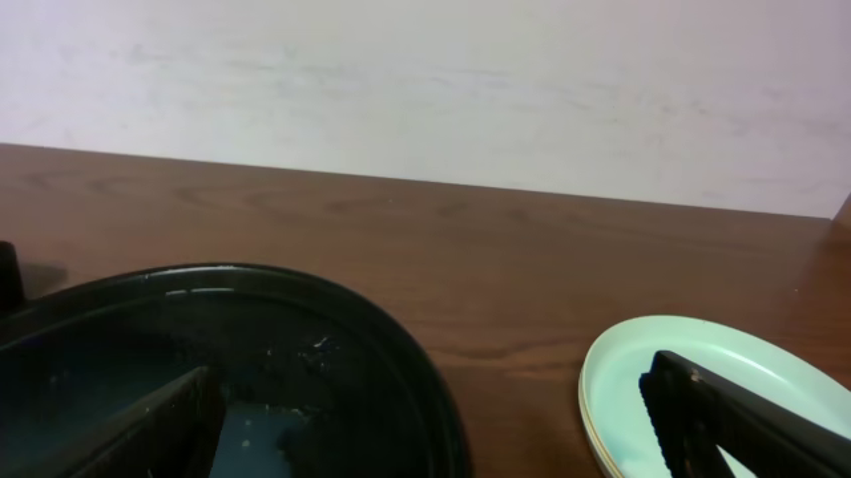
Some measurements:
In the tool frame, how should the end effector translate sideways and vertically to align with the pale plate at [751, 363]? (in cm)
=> 24.2 to the right; 14.4 down
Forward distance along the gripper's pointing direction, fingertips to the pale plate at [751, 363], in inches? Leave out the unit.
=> 7.0
